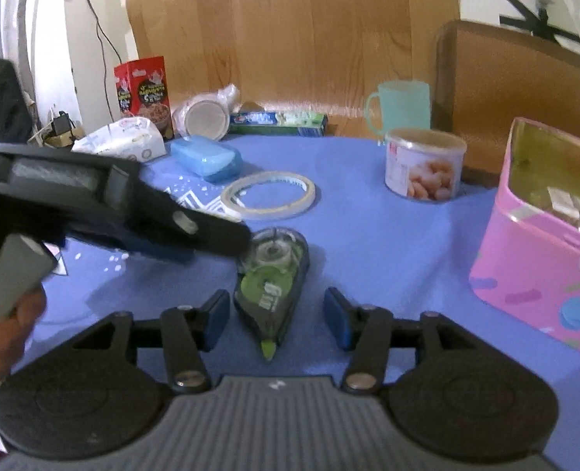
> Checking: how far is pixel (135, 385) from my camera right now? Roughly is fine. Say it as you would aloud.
forty-nine millimetres
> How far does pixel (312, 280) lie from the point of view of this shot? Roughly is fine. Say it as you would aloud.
one hundred seventy-six millimetres
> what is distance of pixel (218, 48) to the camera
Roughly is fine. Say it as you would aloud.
five hundred nine millimetres
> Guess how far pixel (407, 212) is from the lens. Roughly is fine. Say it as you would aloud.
two hundred thirty-two millimetres
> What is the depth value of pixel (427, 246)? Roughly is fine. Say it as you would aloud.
one hundred ninety-one millimetres
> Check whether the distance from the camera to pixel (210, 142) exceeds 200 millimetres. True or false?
true
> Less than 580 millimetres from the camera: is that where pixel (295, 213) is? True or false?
true
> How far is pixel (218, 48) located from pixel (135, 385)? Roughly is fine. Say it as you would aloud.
six hundred forty-four millimetres
